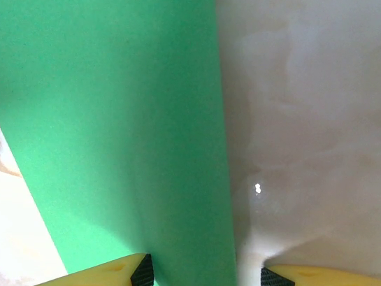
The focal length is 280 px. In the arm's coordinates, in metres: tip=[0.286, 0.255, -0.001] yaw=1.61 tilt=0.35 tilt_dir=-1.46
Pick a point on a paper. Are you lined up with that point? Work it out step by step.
Paper: at (115, 131)
Where the gripper would land: (215, 266)
Gap right in the picture ≈ -0.026 m
Gap up in the picture ≈ 0.048 m
Picture right, in the arm's axes = (cos(yaw), sin(yaw)) = (cos(1.61), sin(1.61)) = (-0.039, 0.999)
Picture up, in the arm's axes = (-sin(yaw), cos(yaw)) = (-0.999, -0.039)
Move = gap right · picture right + gap up · picture up = -0.026 · (-0.039, 0.999) + 0.048 · (-0.999, -0.039) = (-0.047, -0.028) m
Goal = tip + move = (0.286, 0.255) + (-0.047, -0.028) = (0.239, 0.227) m
Distance to move = √((-0.047)² + (-0.028)²) = 0.055 m
Lined up (within 0.02 m)? 0.055 ≥ 0.02, so no
